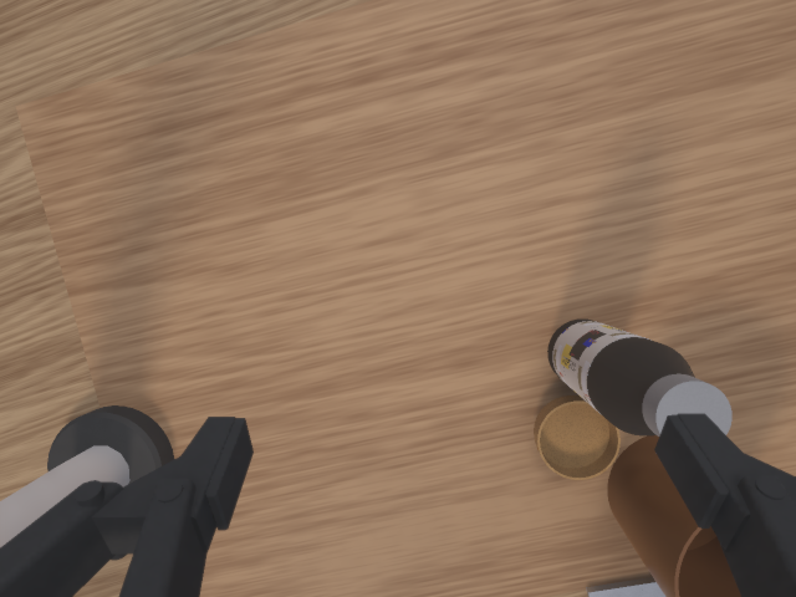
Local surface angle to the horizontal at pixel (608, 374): 69°
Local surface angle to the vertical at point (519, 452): 90°
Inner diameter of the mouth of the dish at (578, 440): 0.05 m
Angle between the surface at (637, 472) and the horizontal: 88°
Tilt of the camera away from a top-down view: 6°
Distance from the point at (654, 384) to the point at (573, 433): 0.15 m
